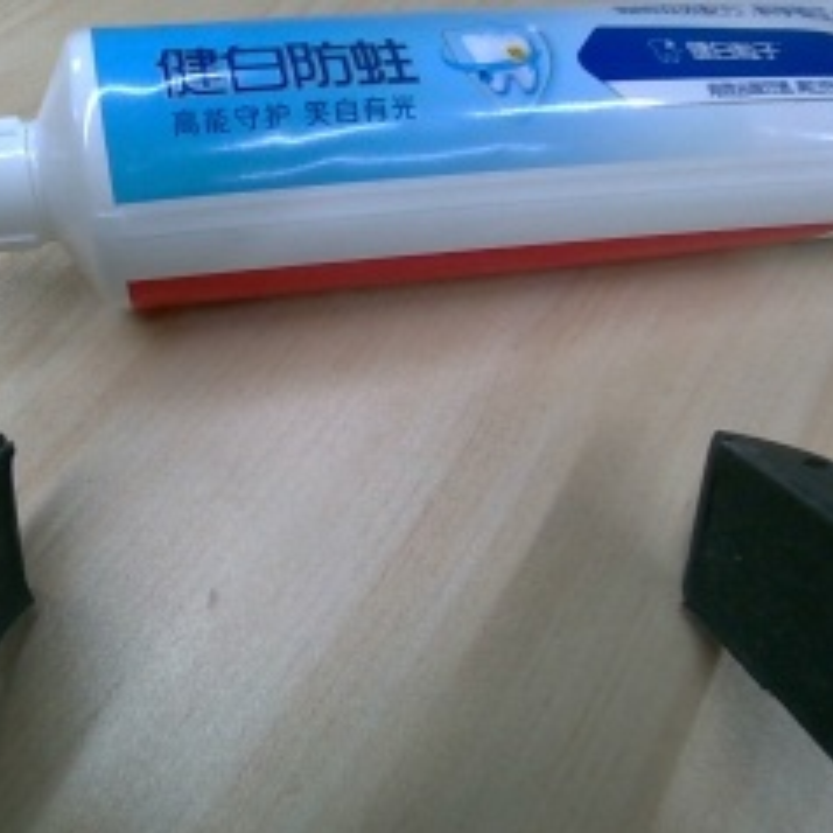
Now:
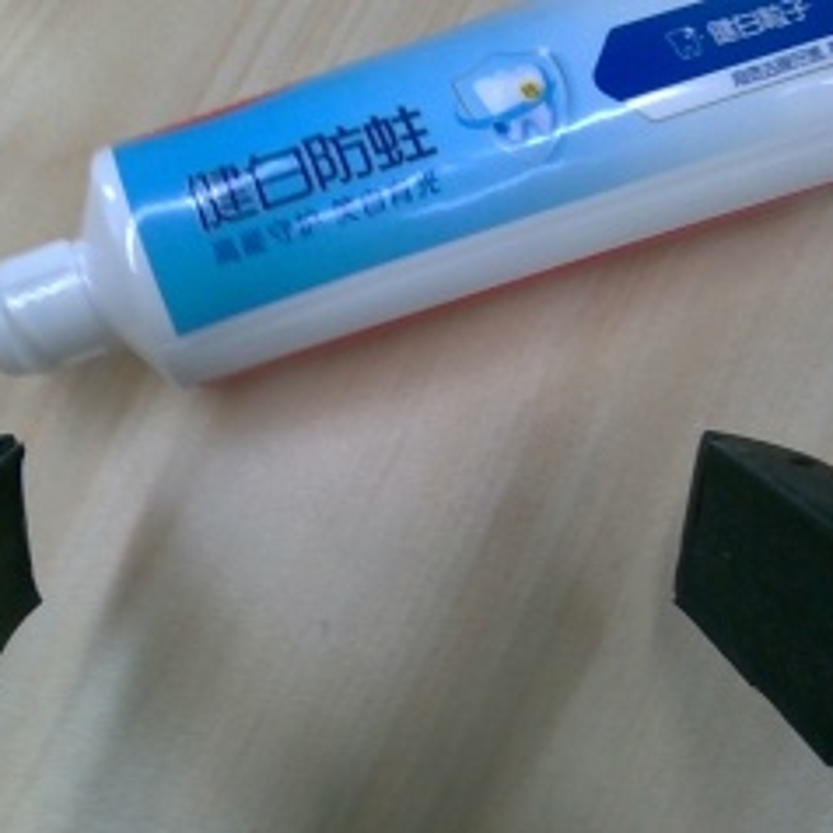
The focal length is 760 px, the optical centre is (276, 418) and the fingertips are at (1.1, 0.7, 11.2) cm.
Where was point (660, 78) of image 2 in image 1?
[641, 72]
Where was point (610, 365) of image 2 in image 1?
[566, 375]
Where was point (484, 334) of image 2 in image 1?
[441, 327]
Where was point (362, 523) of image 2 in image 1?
[280, 491]
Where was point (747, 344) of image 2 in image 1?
[706, 377]
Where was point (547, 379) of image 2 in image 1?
[501, 378]
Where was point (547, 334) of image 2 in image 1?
[505, 335]
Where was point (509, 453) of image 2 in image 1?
[451, 443]
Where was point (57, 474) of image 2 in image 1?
out of view
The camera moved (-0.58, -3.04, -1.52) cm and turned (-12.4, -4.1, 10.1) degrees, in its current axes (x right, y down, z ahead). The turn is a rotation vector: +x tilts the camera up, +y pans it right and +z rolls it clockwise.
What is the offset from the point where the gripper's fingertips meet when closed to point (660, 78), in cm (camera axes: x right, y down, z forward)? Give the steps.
In image 1: (641, 72)
Lens distortion: small
Corrected for the turn = (641, 72) rotated by (12.4, 4.1, -10.1) degrees = (676, -251)
Disparity in y = -251 − 78 = -329 px
Pixels from centre = -251 − 418 = -669 px
Depth = (focal length × move down − pixels from centre × move ahead) / disparity = (760 × (-3.04) − (-669) × (-1.52)) / (-329) = (-2310.4 − 1016.88) / (-329) = -3327.28 / (-329) = 10.1 cm
Right of the camera = (x − centre x) × depth / focal length = (660 − 276) × 10.1 / 760 = 5.1 cm
Down from the camera = (y − centre y) × depth / focal length = (78 − 418) × 10.1 / 760 = -4.5 cm
From the fingertips = (right, down, depth) − fingertips = (5.1, -4.5, 10.1) − (1.1, 0.7, 11.2) = (4.0, -5.2, -1.1) cm
Between the fingers? no
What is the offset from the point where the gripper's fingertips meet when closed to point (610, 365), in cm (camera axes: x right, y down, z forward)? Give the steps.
In image 1: (566, 375)
Lens distortion: small
Corrected for the turn = (566, 375) rotated by (12.4, 4.1, -10.1) degrees = (617, 142)
Disparity in y = 142 − 365 = -223 px
Pixels from centre = 142 − 418 = -276 px
Depth = (focal length × move down − pixels from centre × move ahead) / disparity = (760 × (-3.04) − (-276) × (-1.52)) / (-223) = (-2310.4 − 419.52) / (-223) = -2729.92 / (-223) = 12.2 cm
Right of the camera = (x − centre x) × depth / focal length = (610 − 276) × 12.2 / 760 = 5.4 cm
Down from the camera = (y − centre y) × depth / focal length = (365 − 418) × 12.2 / 760 = -0.9 cm
From the fingertips = (right, down, depth) − fingertips = (5.4, -0.9, 12.2) − (1.1, 0.7, 11.2) = (4.3, -1.6, 1.0) cm
Between the fingers? maybe
